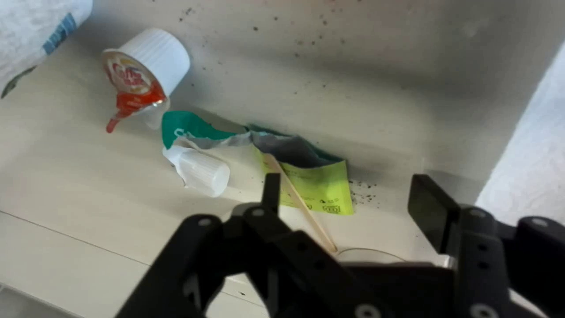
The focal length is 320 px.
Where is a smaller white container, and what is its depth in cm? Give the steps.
Position in the image: (203, 171)
Edges: (169, 160), (227, 182)
Size in the image = √((227 - 169)² + (182 - 160)²) = 62 px
Actual size ≈ 4.2 cm
Distance = focal length × actual size / size in the image = 320 × 4.2 / 62 = 21.7 cm
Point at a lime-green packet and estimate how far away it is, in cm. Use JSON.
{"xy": [314, 169], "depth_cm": 18.9}
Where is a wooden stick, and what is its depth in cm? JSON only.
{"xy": [275, 166], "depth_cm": 19.8}
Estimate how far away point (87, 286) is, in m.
0.507
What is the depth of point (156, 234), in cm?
40.0
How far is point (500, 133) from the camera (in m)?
0.138
